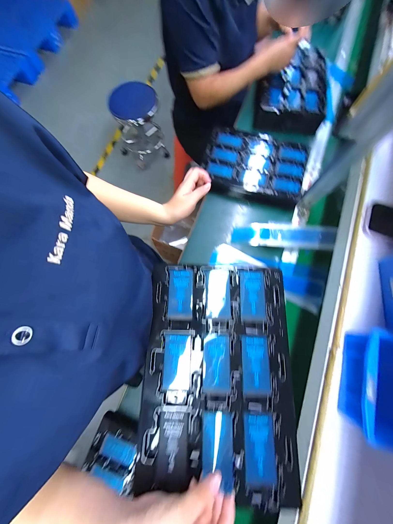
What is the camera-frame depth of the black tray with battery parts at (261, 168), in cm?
63.9
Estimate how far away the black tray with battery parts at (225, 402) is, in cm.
29.6
